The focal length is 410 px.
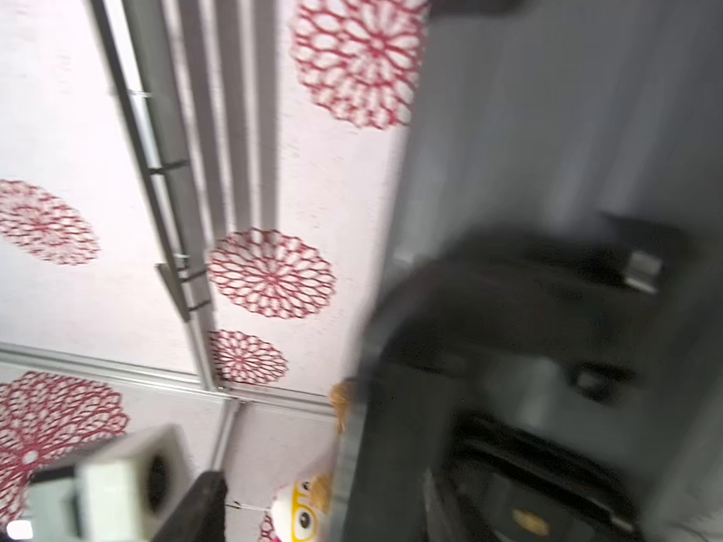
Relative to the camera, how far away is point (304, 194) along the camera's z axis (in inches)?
20.79

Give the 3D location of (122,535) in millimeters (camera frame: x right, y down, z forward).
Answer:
(-79, 81, 128)

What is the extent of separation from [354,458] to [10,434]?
1.058 meters

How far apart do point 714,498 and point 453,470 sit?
0.147 m

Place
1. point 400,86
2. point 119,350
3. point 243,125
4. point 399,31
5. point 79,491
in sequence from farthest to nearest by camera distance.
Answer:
1. point 119,350
2. point 243,125
3. point 400,86
4. point 399,31
5. point 79,491

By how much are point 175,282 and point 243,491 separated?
0.547m

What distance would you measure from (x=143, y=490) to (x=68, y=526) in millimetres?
31

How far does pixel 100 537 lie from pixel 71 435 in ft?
2.989

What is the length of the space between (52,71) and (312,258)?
37.9 cm

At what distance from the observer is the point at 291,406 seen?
928 millimetres

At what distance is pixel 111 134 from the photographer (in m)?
0.468

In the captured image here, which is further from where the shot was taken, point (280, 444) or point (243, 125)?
point (280, 444)

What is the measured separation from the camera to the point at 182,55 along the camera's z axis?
0.401m

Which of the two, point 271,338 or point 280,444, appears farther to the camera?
point 280,444

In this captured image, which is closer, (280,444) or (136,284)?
(136,284)

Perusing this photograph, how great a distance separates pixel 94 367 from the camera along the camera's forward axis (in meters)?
0.891

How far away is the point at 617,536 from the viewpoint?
0.368 ft

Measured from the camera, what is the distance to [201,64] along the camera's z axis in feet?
1.347

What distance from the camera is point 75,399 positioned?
2.841 ft

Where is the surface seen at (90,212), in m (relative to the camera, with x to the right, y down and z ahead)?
(-0.400, -0.080, 0.562)

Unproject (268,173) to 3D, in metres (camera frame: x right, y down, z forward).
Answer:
(-0.120, -0.116, 0.507)

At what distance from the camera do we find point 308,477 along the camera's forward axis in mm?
864

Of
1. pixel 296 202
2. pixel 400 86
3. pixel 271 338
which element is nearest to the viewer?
pixel 400 86
